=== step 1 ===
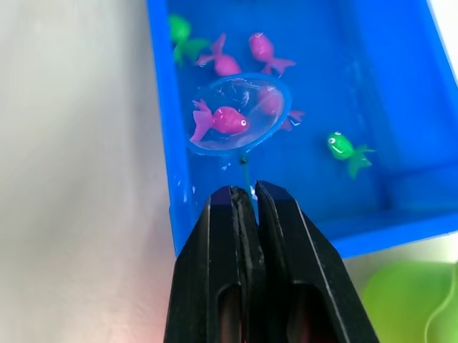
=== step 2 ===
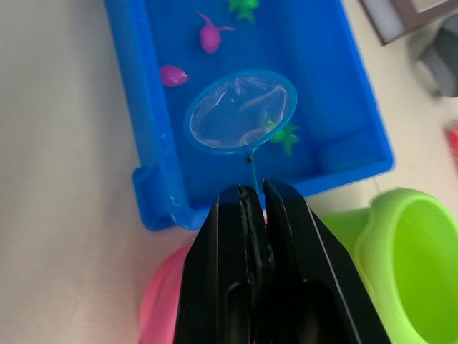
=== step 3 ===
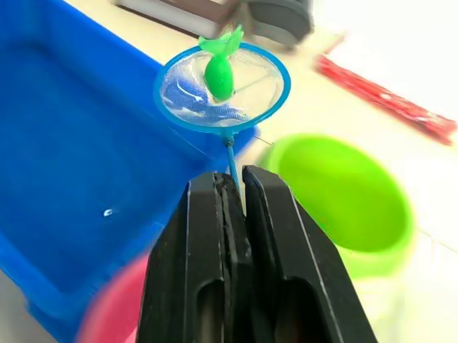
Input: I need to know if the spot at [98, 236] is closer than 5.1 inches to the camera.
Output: No
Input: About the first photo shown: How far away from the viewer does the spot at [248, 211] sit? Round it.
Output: 3 inches
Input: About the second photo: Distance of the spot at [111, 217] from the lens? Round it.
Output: 8 inches
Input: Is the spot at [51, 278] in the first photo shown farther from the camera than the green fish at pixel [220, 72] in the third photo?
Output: Yes
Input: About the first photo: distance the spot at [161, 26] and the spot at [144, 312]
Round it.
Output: 8 inches
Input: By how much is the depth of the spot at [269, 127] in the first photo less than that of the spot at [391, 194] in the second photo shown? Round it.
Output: 1 inch
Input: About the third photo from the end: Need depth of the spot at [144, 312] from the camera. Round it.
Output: 8 inches
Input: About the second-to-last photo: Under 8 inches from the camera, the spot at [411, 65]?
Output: No
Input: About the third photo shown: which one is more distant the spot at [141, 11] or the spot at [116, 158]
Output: The spot at [141, 11]
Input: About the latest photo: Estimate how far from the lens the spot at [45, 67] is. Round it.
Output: 13 inches
